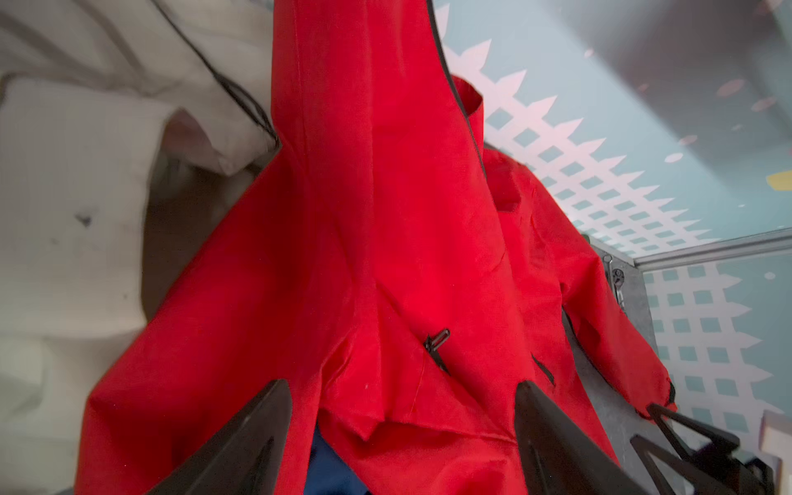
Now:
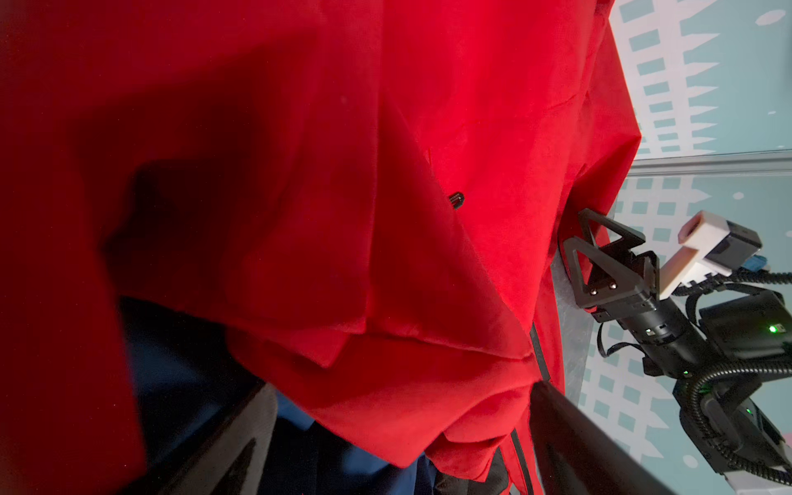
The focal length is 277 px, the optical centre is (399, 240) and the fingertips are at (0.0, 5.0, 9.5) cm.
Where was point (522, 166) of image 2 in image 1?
[479, 309]
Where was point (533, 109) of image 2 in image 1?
[473, 278]
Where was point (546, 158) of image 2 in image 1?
[493, 301]
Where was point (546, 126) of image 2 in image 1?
[485, 284]
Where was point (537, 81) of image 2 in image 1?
[471, 263]
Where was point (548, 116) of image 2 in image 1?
[485, 279]
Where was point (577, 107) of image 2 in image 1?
[504, 269]
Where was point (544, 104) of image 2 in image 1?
[479, 274]
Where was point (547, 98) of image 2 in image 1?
[479, 271]
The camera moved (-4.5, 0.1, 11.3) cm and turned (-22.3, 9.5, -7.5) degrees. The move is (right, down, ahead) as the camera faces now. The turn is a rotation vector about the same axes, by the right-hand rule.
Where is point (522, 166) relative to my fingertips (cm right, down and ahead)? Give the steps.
Same point in image 1: (479, 309)
Lens distortion: small
Corrected for the turn = (479, 309) rotated by (22.3, -9.5, 7.5) degrees = (427, 206)
Parallax in x = 427 - 522 = -95 px
Pixels from centre = 427 - 399 = 28 px
Depth = (focal length * move right - pixels from centre * move ahead) / parallax = (277 * (-4.5) - 28 * 11.3) / (-95) = (-1246.5 - 316.4) / (-95) = -1562.9 / (-95) = 16.5 cm
Right of the camera: about 7.3 cm
Down from the camera: about -4.1 cm
From the fingertips = (right, down, depth) - fingertips = (7.3, -4.1, 16.5) - (0.0, 5.0, 9.5) = (7.3, -9.1, 7.0) cm
Between the fingers? no
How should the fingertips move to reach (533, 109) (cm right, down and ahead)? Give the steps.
Same point in image 1: (473, 278)
Lens distortion: small
Corrected for the turn = (473, 278) rotated by (22.3, -9.5, 7.5) degrees = (428, 175)
Parallax in x = 428 - 533 = -105 px
Pixels from centre = 428 - 399 = 29 px
Depth = (focal length * move right - pixels from centre * move ahead) / parallax = (277 * (-4.5) - 29 * 11.3) / (-105) = (-1246.5 - 327.7) / (-105) = -1574.2 / (-105) = 15.0 cm
Right of the camera: about 7.3 cm
Down from the camera: about -6.6 cm
From the fingertips = (right, down, depth) - fingertips = (7.3, -6.6, 15.0) - (0.0, 5.0, 9.5) = (7.3, -11.6, 5.5) cm
Between the fingers? no
